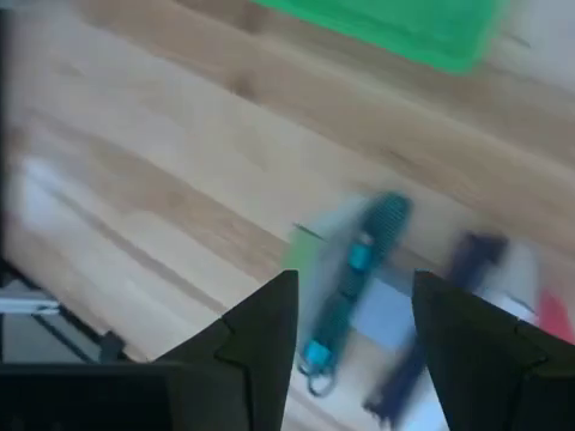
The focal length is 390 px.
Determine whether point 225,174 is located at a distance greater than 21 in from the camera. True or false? False
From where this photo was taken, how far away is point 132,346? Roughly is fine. Around 17 in
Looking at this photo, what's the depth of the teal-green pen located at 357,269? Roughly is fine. Around 10 in
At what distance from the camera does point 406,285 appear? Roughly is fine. Around 10 in
